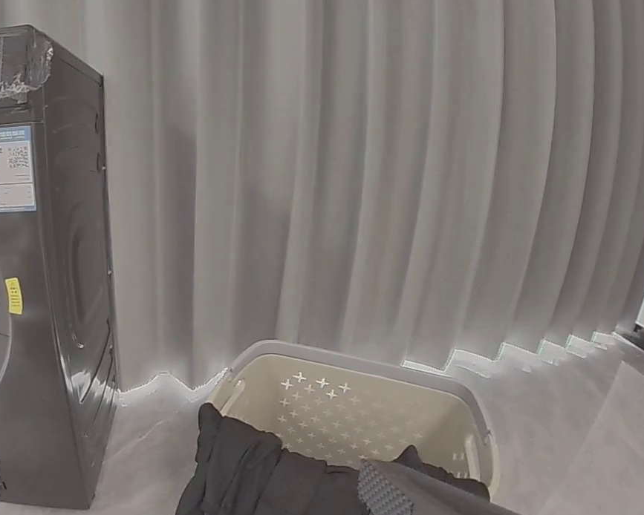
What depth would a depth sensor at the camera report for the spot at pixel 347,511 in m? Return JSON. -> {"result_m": 0.397}
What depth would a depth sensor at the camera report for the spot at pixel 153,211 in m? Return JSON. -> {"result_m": 0.886}
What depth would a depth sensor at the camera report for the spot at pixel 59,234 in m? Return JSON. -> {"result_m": 0.450}
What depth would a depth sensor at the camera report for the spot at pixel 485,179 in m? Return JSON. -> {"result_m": 1.135}
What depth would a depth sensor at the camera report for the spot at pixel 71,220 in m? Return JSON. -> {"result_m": 0.513}
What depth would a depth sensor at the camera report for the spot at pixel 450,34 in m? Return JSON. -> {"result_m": 0.978}
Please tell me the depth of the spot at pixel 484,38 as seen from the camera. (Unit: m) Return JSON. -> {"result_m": 1.027}
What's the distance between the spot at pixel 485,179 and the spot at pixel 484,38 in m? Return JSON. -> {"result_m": 0.390}
